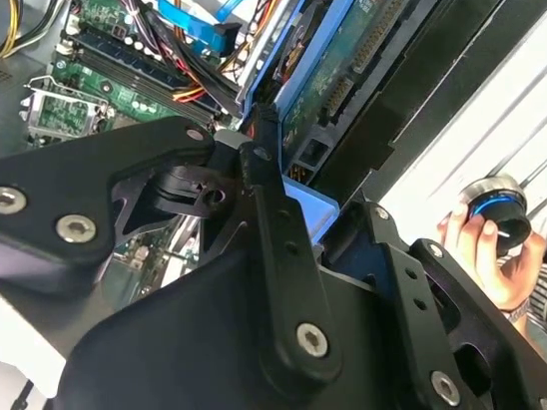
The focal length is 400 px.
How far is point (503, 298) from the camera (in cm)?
42.1
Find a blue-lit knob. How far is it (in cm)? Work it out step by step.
Location: (497, 209)
Opposite edges: (479, 179), (522, 243)
Size in pixels = √((522 - 479)² + (243 - 179)²) = 77 px
Actual size ≈ 7.7 cm
Depth = focal length × actual size / size in pixels = 400 × 7.7 / 77 = 40.0 cm
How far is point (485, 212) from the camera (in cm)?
40.7
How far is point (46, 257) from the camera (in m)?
0.060
